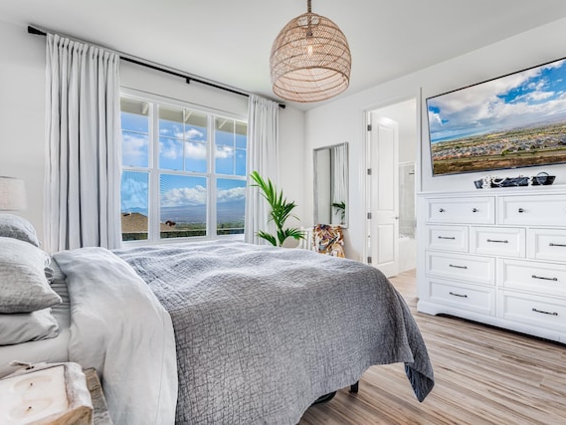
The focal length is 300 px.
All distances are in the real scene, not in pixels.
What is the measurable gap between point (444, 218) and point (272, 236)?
217 centimetres

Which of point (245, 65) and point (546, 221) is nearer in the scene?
point (546, 221)

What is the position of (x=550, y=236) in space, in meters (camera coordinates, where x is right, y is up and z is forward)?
(2.06, -0.18, 2.29)

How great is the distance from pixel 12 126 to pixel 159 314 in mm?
2763

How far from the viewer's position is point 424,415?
1513mm

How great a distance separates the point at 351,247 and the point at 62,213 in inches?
129

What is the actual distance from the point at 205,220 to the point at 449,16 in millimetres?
3224

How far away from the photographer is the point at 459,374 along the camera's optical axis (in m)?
1.88

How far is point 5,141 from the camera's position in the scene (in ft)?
8.52

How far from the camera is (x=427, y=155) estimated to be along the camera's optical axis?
3271mm

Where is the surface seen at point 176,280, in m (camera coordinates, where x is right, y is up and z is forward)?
(-0.48, -0.30, 1.37)

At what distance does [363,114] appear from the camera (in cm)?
400

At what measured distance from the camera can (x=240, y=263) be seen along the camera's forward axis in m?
1.74

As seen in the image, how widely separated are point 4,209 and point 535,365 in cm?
374

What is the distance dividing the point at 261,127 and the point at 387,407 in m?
3.50

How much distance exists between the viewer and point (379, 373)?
6.31 ft

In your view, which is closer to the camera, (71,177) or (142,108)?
(71,177)

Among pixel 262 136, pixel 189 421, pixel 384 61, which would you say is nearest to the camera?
pixel 189 421

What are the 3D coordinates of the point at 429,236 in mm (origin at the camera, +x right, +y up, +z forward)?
(1487, -243, 3045)

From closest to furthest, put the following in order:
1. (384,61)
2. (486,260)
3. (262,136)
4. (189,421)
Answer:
(189,421), (486,260), (384,61), (262,136)

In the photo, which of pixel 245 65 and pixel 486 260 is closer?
pixel 486 260

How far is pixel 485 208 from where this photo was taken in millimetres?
2633

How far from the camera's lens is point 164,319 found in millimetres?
919
